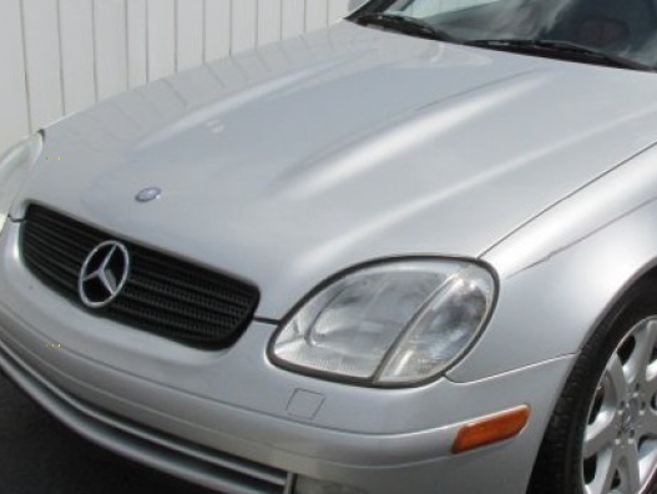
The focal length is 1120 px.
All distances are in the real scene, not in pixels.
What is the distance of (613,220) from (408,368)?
67 centimetres

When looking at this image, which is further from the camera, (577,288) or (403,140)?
(403,140)

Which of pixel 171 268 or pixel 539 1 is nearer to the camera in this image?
pixel 171 268

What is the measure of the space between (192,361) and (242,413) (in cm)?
18

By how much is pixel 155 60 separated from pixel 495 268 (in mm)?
4083

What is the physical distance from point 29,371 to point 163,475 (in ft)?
1.78

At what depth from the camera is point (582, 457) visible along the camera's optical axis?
2624 mm

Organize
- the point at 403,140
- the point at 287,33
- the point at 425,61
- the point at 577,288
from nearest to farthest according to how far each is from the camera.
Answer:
the point at 577,288, the point at 403,140, the point at 425,61, the point at 287,33

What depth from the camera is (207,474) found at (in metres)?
2.51

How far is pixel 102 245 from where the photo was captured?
2.75 m

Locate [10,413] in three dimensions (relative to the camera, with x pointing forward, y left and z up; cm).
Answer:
(357, 97, -51)

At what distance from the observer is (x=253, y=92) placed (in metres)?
3.43

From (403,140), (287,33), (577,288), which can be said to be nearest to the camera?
(577,288)

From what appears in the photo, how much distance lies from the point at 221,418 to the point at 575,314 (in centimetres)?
81

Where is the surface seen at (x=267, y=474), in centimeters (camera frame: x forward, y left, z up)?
(242, 13, -48)

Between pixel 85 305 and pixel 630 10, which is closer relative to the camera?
pixel 85 305

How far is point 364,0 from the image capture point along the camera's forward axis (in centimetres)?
450

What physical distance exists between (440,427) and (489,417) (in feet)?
0.39

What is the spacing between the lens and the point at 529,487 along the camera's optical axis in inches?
101

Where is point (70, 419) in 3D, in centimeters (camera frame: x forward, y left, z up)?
(277, 62, -41)

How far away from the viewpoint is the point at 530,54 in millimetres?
3644

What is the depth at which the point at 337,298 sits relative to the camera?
7.94 feet

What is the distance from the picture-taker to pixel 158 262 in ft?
8.65
